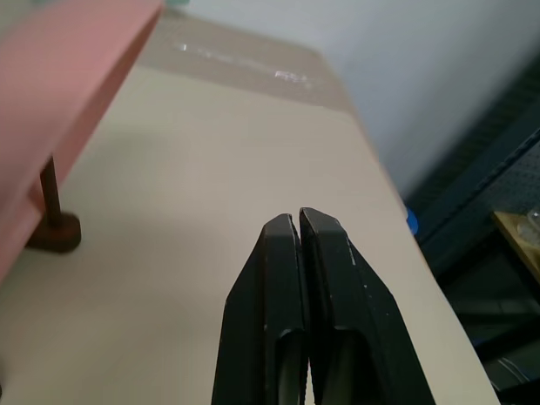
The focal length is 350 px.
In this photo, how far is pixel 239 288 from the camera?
0.224 feet

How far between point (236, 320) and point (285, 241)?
0.021m

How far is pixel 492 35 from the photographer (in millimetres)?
776

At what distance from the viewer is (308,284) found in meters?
0.072

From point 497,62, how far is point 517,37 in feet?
0.212

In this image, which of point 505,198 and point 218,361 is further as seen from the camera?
point 505,198

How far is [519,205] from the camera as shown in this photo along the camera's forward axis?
825 millimetres

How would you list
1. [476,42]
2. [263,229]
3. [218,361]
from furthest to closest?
[476,42] → [263,229] → [218,361]

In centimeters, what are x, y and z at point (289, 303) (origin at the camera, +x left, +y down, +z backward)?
(-0.4, 1.8, -6.2)

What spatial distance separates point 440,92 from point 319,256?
2.835 ft

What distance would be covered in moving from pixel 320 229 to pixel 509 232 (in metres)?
0.900

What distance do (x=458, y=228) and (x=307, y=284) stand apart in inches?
35.76

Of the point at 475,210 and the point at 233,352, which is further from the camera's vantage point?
the point at 475,210

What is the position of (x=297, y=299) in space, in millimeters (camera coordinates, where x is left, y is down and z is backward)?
(-5, 18, -63)

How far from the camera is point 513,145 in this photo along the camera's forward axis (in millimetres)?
729

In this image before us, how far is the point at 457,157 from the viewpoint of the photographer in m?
0.923

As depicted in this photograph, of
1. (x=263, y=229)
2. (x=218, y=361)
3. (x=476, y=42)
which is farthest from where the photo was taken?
(x=476, y=42)

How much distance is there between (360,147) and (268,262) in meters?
0.427

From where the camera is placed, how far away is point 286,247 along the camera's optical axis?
0.074 metres

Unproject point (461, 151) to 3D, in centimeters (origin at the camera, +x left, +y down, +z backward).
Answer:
(-50.2, -13.5, -91.1)

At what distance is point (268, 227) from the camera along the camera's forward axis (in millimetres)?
82

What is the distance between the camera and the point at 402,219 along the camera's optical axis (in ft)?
1.251

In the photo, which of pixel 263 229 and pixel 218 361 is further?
pixel 263 229
